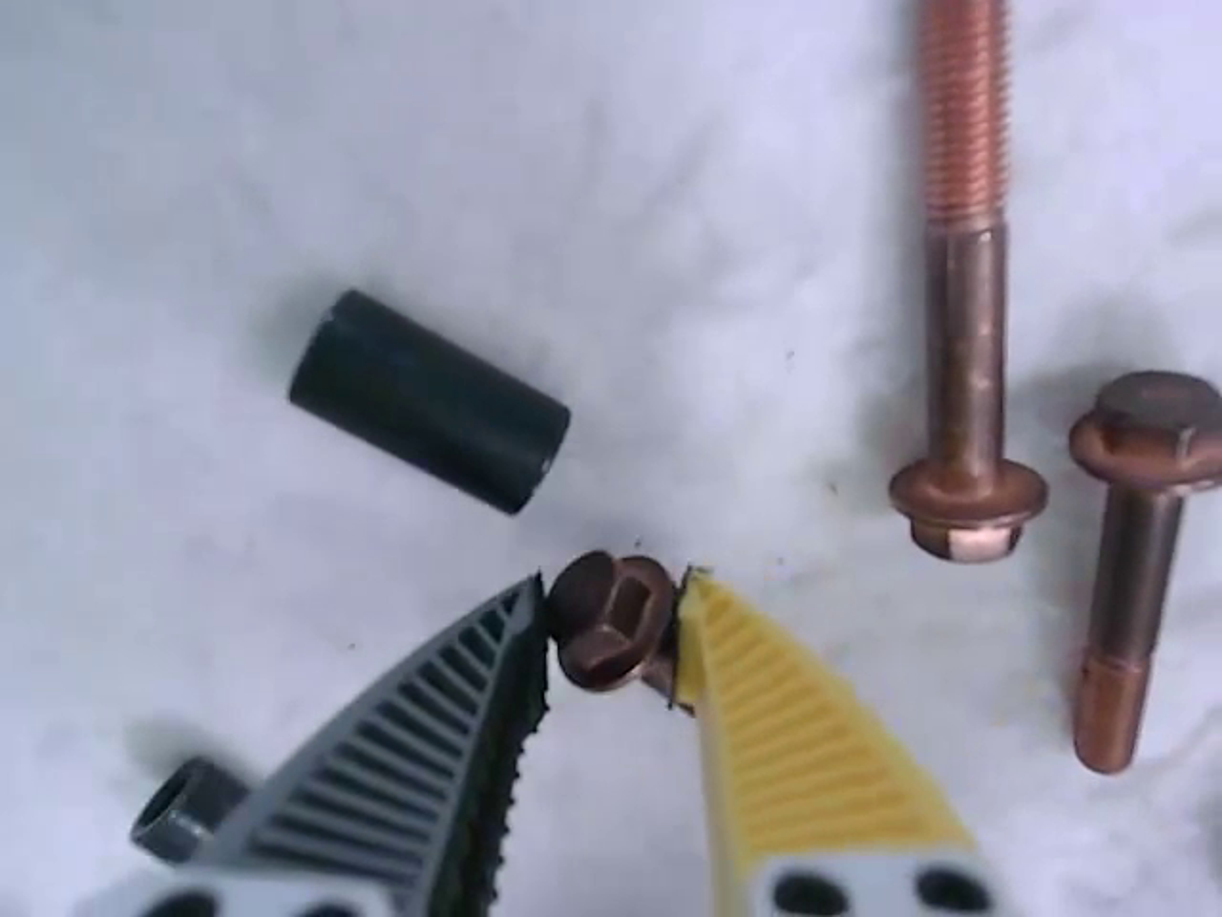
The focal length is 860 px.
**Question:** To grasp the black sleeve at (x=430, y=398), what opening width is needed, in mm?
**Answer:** 18mm.

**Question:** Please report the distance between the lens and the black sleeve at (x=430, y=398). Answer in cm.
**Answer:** 11.6cm.

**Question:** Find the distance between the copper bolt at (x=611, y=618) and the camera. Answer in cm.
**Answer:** 11.8cm.

